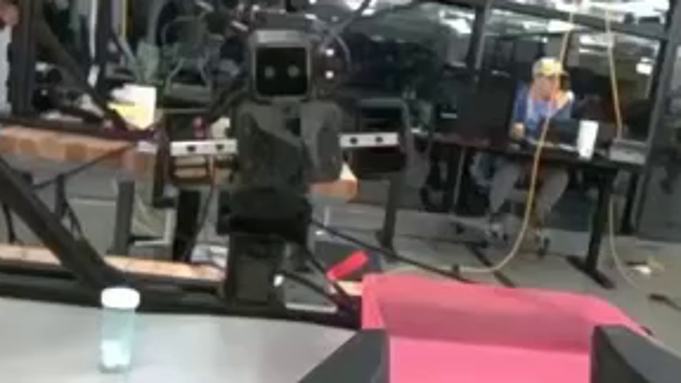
<question>Camera-to-pixel (542, 5) range? [m] Digits only.</question>
<answer>3.67</answer>
<question>Tell me the distance from the viewpoint to pixel (266, 339). [m] Digits only.</question>
<answer>0.71</answer>
<question>Pixel (209, 339) and pixel (516, 48): which is further from the camera?</question>
<answer>pixel (516, 48)</answer>
<question>Please report the distance between the lens and pixel (535, 173). [m] Digits only.</question>
<answer>3.66</answer>
